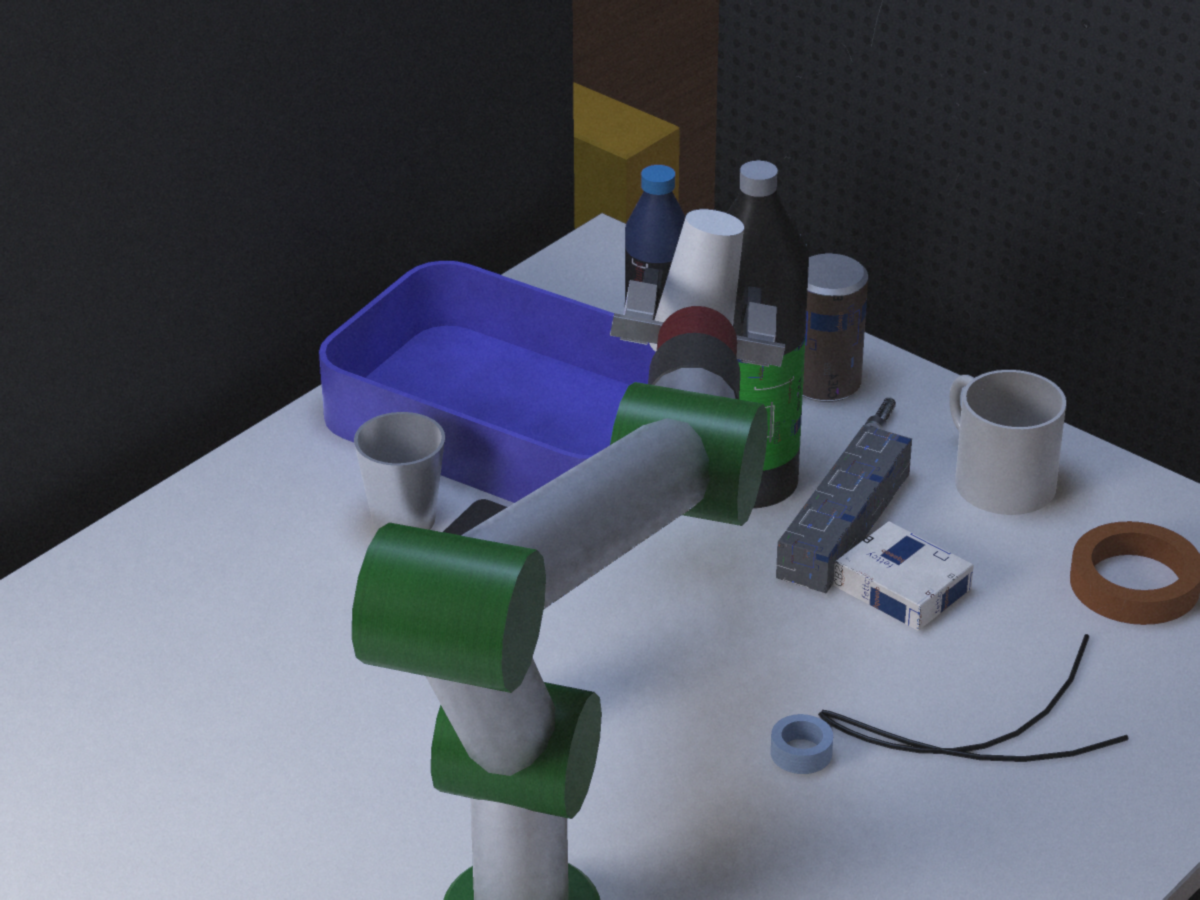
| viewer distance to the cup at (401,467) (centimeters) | 237 |
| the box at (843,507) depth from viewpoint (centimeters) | 240 |
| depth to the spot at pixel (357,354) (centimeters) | 259 |
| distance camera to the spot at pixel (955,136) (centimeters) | 276 |
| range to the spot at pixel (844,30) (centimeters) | 279 |
